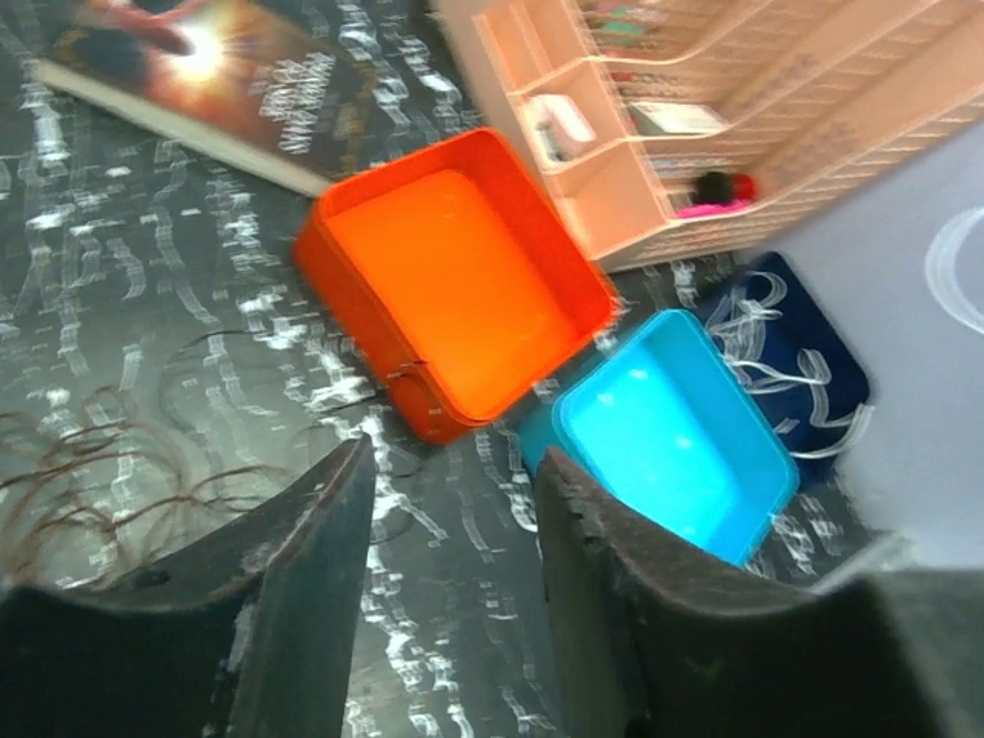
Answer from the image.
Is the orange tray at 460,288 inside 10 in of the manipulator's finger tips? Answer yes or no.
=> no
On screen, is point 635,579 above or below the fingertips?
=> below
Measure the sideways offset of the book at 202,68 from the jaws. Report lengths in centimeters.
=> left: 17.9 cm
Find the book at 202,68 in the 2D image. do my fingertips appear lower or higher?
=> lower
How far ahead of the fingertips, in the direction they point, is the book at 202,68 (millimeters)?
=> around 380 mm
